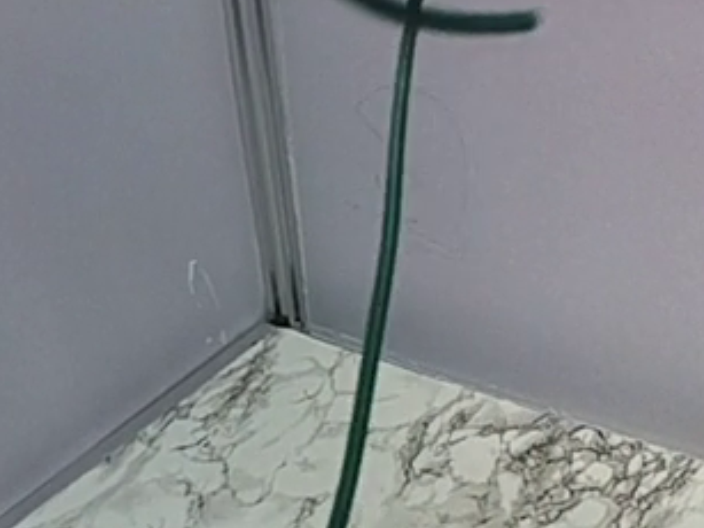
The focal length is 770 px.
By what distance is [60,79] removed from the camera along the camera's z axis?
546mm

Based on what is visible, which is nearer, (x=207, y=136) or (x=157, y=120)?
(x=157, y=120)

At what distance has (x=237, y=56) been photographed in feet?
2.27

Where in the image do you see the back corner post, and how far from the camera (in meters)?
(257, 157), 0.740 meters

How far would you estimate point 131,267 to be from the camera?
648mm

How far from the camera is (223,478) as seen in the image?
591 millimetres

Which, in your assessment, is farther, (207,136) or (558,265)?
(207,136)

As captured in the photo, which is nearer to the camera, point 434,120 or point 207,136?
point 434,120

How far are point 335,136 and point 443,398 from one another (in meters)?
0.26

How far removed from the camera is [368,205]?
72.1 cm

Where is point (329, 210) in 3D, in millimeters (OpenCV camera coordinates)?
(-22, -52, 750)

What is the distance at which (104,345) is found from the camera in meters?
0.64

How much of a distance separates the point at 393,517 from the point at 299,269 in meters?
0.33

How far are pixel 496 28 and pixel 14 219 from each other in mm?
393

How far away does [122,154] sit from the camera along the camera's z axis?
61.3cm

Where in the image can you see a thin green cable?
(372, 343)

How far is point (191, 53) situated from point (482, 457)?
0.42m

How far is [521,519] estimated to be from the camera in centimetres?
52.7

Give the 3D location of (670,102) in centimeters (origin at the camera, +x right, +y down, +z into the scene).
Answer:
(23.0, -11.5, 51.8)
